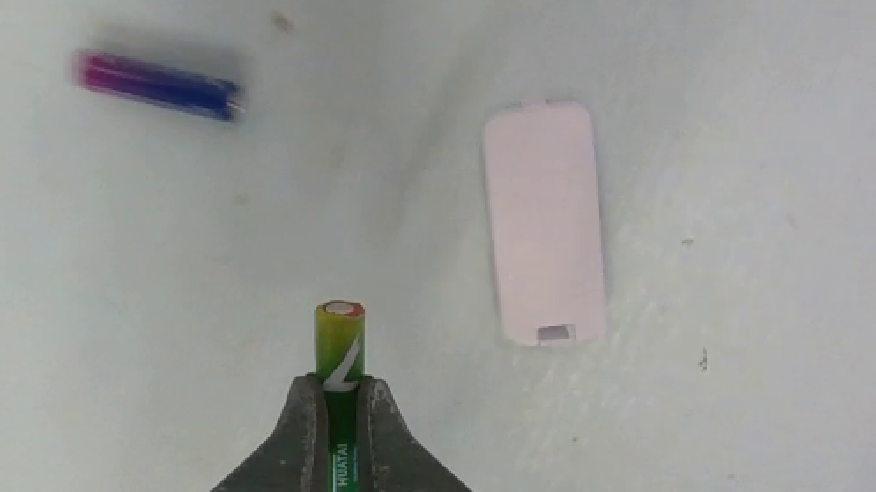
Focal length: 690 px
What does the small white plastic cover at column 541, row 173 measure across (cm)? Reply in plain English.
Side to side, the width of the small white plastic cover at column 541, row 173 is about 2.8 cm.
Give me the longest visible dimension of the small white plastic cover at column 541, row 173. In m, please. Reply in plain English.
The length of the small white plastic cover at column 541, row 173 is about 0.064 m.
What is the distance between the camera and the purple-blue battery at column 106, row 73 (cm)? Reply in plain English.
The distance between the lens and the purple-blue battery at column 106, row 73 is 18.1 cm.
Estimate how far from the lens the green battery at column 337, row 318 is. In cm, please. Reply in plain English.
In camera coordinates, the green battery at column 337, row 318 has a depth of 13.9 cm.
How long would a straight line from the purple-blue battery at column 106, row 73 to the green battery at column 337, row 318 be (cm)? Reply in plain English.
The 3D distance between the purple-blue battery at column 106, row 73 and the green battery at column 337, row 318 comes to 9.9 cm.
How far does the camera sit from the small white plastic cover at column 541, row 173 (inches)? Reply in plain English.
In camera coordinates, the small white plastic cover at column 541, row 173 has a depth of 7.1 in.
